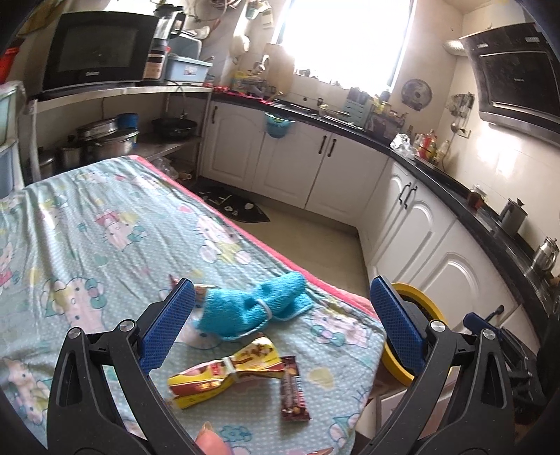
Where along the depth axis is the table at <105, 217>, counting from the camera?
29.9 cm.
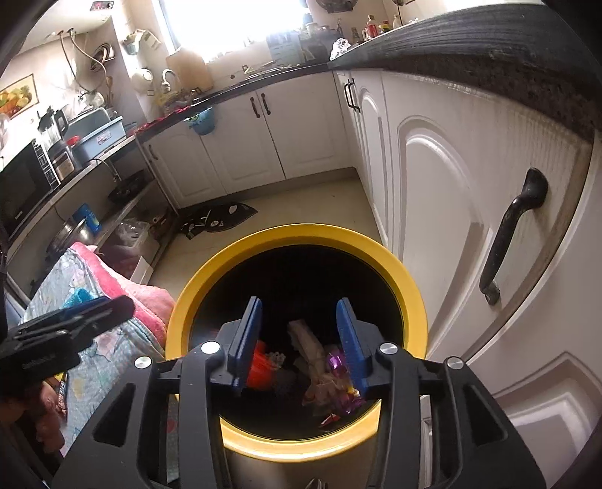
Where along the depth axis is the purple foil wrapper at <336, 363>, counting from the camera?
33.4 cm.
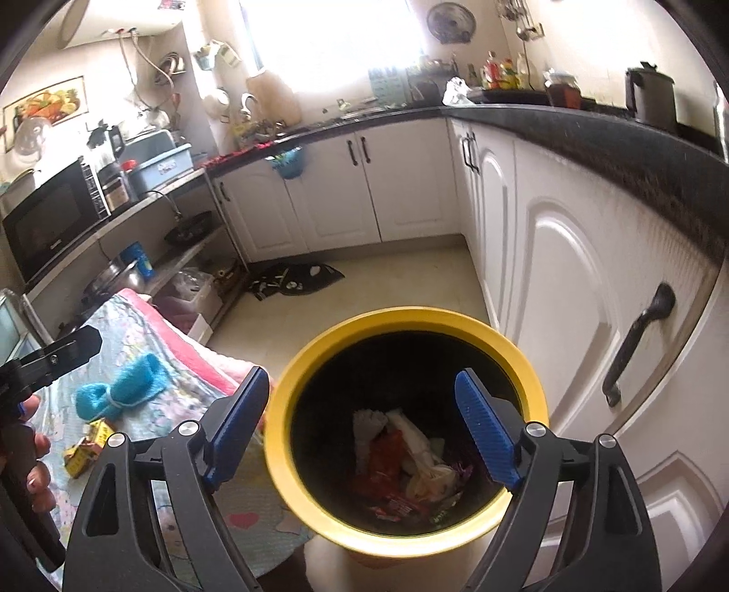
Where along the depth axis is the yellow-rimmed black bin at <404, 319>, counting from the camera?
32.9 cm.
